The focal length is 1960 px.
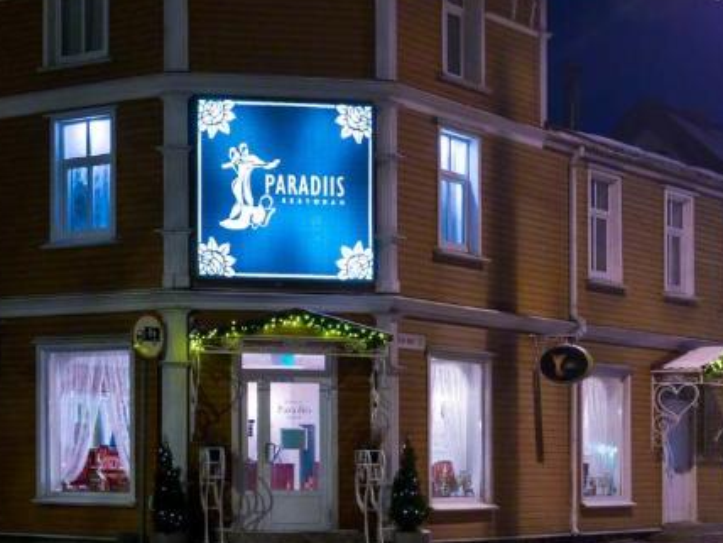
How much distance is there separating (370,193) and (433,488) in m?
4.33

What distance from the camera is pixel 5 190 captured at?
27.0 metres

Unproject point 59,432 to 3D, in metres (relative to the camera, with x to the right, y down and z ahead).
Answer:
(-4.05, 2.16, 26.31)

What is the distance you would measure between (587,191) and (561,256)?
4.84 ft

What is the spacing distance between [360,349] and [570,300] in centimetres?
632

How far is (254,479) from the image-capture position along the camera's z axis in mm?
25168

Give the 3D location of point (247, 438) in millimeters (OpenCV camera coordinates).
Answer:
(-1459, 2131, 25163)

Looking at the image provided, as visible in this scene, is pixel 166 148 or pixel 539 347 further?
pixel 539 347

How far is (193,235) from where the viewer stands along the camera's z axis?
81.8 feet

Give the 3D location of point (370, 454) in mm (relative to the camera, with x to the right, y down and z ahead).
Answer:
(112, 2328, 25331)

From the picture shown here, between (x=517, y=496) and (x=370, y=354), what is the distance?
468cm

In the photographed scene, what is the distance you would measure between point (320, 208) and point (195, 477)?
3.79m

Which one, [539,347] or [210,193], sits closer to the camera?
[210,193]

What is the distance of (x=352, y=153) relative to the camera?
25554mm

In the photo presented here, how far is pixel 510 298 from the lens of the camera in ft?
95.6

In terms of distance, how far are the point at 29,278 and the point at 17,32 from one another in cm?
342

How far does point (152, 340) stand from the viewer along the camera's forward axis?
2480 centimetres

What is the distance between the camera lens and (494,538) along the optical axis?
2819cm

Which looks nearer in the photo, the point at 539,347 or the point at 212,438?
the point at 212,438

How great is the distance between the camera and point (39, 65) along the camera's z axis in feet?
87.0

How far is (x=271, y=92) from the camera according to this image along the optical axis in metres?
25.2
